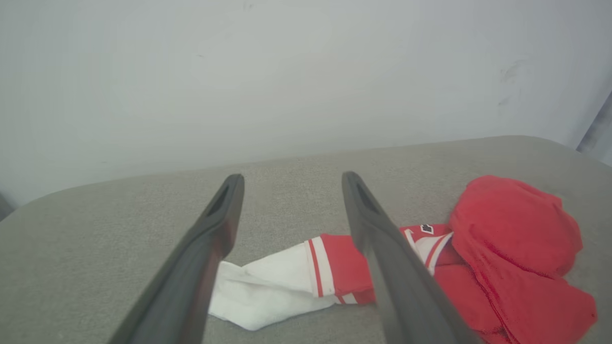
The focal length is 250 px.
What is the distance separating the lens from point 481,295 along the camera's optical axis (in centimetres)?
21.1

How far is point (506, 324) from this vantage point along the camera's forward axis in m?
0.19

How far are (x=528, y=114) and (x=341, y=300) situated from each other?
0.96 metres

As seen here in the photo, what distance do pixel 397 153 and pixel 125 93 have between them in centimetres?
56.9

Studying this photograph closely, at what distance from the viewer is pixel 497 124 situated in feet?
2.58

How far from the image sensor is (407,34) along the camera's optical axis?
57.1cm

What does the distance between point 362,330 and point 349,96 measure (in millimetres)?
521

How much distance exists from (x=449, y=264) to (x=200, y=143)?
1.811 feet

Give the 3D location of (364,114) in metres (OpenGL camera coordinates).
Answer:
(0.154, 0.153, -0.654)

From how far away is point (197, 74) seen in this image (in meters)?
0.51

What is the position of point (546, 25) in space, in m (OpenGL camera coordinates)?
(0.674, 0.411, -0.644)

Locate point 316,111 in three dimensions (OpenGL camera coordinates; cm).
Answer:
(2.5, 15.1, -61.9)

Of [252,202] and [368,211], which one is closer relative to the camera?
[368,211]

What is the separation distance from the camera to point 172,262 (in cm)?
6.6

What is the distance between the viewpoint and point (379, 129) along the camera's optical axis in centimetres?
69.1

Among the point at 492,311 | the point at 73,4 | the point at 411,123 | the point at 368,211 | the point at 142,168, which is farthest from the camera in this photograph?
the point at 411,123

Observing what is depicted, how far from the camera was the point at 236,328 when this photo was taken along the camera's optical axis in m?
0.21

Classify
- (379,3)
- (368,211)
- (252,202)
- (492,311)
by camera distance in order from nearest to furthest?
1. (368,211)
2. (492,311)
3. (252,202)
4. (379,3)

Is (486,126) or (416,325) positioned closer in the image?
(416,325)

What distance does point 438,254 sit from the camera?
0.745ft

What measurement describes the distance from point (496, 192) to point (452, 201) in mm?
90

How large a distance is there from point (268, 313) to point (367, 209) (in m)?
0.17

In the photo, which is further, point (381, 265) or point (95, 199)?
point (95, 199)
